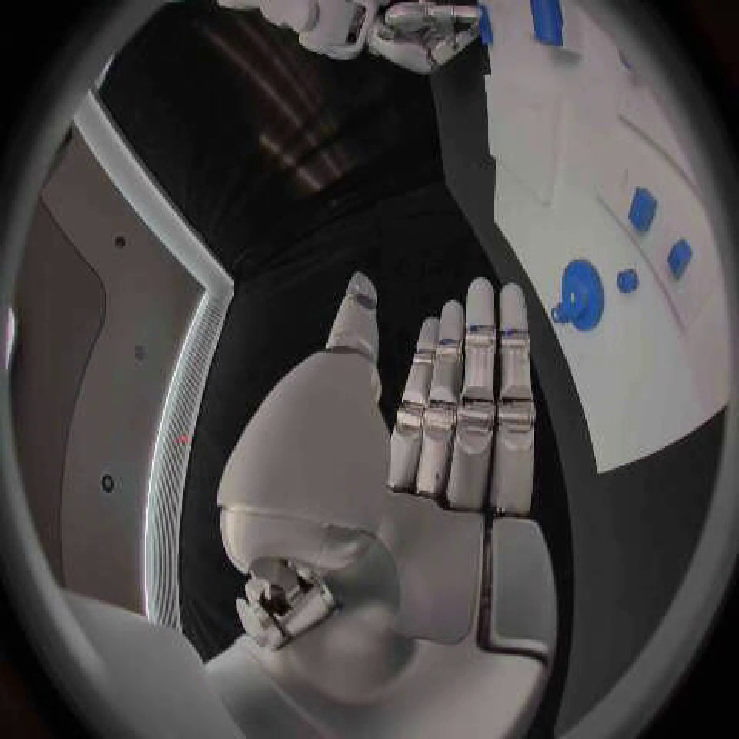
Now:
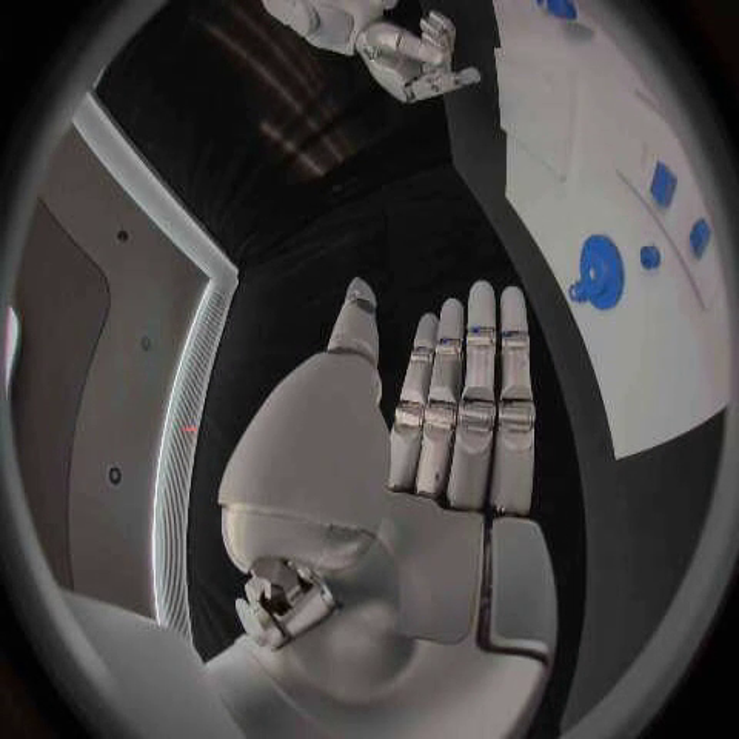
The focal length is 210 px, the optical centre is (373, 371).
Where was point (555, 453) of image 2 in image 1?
[544, 465]
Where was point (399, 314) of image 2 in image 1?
[392, 330]
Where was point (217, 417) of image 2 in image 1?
[212, 428]
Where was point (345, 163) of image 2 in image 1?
[342, 179]
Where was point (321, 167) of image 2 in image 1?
[318, 181]
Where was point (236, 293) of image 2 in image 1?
[231, 305]
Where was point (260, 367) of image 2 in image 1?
[255, 379]
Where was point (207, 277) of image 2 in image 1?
[202, 288]
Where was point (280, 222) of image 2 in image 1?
[277, 235]
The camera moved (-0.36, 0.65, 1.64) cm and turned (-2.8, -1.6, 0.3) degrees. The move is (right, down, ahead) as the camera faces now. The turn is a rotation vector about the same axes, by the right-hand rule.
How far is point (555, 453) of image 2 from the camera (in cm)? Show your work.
Same point in image 1: (544, 465)
Lens distortion: too large to triangulate
Depth ≈ 39.2 cm
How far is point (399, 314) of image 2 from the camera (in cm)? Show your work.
Same point in image 1: (392, 330)
Lens distortion: too large to triangulate
Depth ≈ 78.1 cm
